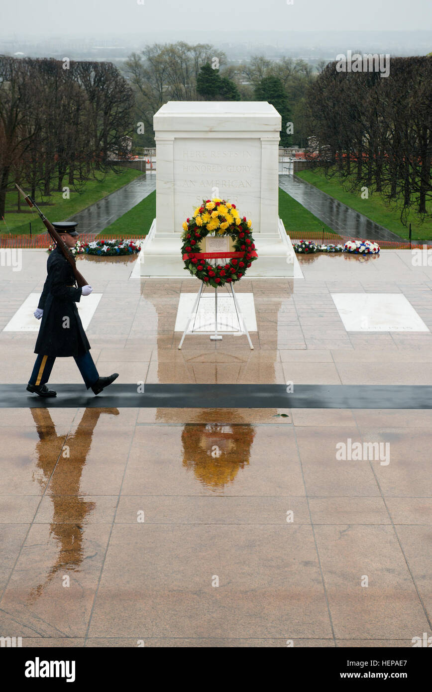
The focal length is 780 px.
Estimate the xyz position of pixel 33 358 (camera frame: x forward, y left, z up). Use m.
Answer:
(9.60, 2.26, -0.15)

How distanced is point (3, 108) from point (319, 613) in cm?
3874

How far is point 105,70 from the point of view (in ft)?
188

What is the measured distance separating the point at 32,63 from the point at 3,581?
55.3 metres

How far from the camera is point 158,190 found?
1382 cm

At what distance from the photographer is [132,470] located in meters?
6.61

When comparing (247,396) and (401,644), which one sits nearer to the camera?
(401,644)

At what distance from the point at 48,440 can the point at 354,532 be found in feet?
10.0

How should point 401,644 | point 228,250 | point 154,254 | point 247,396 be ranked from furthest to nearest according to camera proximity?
1. point 154,254
2. point 228,250
3. point 247,396
4. point 401,644

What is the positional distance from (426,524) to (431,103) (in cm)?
2704

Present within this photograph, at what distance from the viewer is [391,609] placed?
478 cm

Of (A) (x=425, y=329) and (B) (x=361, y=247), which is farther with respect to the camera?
(B) (x=361, y=247)

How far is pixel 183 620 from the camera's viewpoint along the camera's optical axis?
15.3 feet

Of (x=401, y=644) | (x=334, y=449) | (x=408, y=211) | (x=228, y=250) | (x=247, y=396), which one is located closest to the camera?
(x=401, y=644)

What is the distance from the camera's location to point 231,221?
32.0 ft

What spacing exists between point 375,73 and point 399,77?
7.76m

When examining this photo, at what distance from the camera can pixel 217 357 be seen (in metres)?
9.66

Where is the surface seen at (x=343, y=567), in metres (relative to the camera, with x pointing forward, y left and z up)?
(5.20, -0.85, -1.48)

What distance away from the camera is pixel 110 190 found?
45.5 metres

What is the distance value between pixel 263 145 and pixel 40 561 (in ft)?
32.4

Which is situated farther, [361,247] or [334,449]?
[361,247]

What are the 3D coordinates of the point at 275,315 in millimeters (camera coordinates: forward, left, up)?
(11484, -886, 445)

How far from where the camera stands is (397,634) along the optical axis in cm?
457
